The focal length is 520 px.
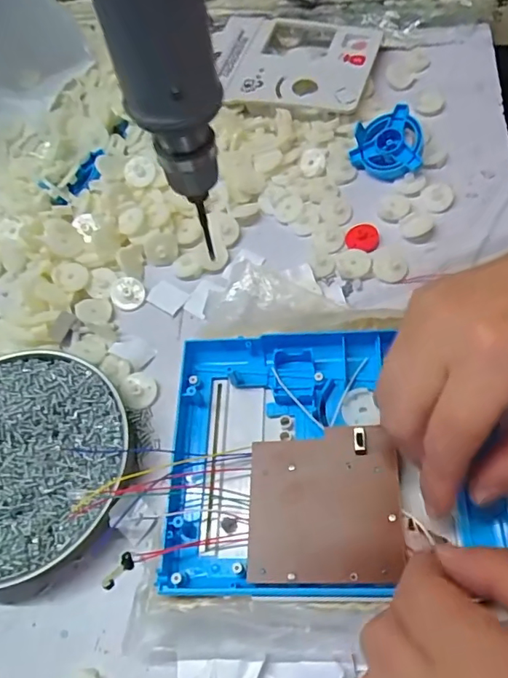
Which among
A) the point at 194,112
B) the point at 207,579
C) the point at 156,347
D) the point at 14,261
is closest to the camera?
the point at 194,112

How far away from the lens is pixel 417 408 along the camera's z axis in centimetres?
20.9

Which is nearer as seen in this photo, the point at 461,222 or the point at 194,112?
the point at 194,112

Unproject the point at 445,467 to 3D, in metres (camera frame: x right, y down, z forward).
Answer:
(0.078, 0.052, 0.202)

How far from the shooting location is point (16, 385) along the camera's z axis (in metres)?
0.32

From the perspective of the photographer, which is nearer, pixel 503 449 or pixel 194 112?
pixel 194 112

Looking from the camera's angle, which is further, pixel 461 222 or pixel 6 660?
pixel 461 222

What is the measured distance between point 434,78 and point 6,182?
1.184 ft

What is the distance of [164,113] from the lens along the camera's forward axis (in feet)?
0.60

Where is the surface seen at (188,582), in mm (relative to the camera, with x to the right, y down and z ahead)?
(-31, 115, 242)

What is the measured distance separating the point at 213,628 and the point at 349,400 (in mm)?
130

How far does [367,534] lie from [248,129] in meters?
0.33

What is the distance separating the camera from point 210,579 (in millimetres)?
240

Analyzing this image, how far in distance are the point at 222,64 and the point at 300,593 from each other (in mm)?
425

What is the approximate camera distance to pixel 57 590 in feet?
0.93

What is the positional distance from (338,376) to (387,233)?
14.0 centimetres

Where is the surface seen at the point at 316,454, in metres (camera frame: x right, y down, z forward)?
(0.032, 0.059, 0.258)

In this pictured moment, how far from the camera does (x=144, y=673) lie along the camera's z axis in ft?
0.84

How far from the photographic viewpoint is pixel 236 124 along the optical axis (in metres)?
0.43

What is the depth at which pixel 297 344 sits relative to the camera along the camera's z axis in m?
0.29

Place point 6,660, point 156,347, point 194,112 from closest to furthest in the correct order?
point 194,112, point 6,660, point 156,347

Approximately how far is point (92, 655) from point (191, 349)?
6.52 inches

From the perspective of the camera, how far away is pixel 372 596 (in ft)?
0.72
